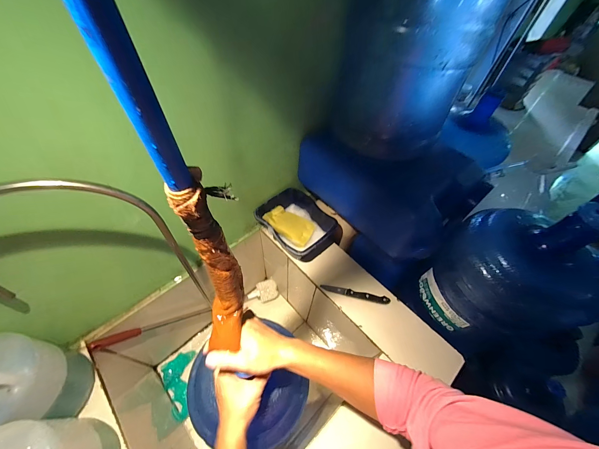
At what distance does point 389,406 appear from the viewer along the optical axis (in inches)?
14.13

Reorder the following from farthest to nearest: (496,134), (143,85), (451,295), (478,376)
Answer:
(478,376) > (496,134) > (451,295) > (143,85)

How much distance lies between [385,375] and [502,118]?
205.6cm

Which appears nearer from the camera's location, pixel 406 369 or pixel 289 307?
pixel 406 369

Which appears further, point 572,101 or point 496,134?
point 572,101

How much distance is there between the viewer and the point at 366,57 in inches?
20.01

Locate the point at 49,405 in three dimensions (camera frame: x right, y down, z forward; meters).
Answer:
(-0.406, 0.294, 0.408)

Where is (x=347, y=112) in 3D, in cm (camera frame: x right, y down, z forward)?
(11.1, -25.8, 57.9)

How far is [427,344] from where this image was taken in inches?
23.99

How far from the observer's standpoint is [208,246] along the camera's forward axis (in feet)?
0.866

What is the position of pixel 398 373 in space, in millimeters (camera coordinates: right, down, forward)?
(147, 221, 372)

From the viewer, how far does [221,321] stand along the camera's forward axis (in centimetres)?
39.7

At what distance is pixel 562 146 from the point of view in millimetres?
1479

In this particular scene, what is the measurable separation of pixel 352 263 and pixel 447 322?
0.870 feet

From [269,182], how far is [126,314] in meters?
0.488

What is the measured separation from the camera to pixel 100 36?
11.8 cm

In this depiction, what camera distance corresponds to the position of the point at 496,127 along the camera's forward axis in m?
0.781

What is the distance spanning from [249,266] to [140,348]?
17.18 inches

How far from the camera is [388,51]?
0.476 metres

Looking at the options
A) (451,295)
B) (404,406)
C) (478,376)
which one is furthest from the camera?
(478,376)

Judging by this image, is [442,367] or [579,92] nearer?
[442,367]

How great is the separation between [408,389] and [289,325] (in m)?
0.652

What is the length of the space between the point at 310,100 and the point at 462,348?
1.080 m
